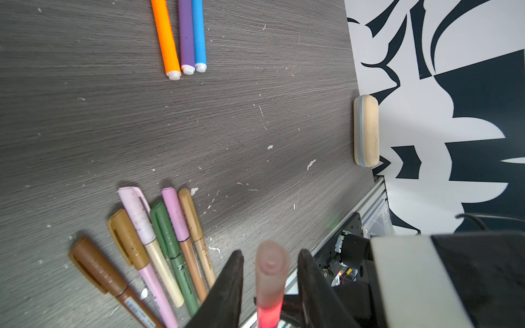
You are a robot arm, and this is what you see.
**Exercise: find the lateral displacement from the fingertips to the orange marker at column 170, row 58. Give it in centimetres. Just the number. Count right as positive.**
-10.7

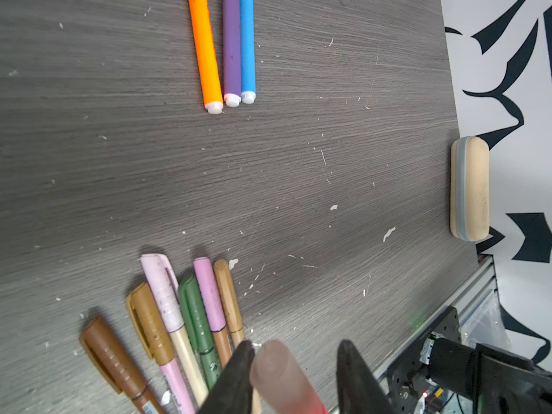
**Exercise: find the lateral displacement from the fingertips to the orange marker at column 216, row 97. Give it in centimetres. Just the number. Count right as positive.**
-6.3

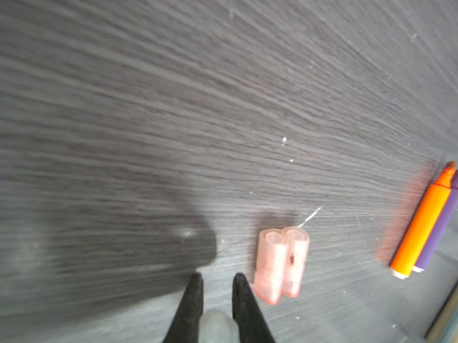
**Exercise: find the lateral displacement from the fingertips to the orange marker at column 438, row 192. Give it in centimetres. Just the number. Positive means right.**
+22.4

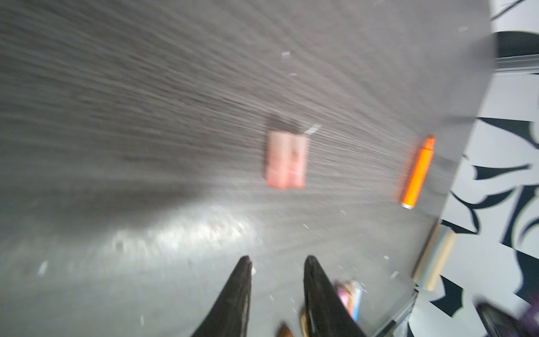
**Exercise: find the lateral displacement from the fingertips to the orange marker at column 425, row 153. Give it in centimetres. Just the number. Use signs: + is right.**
+25.2

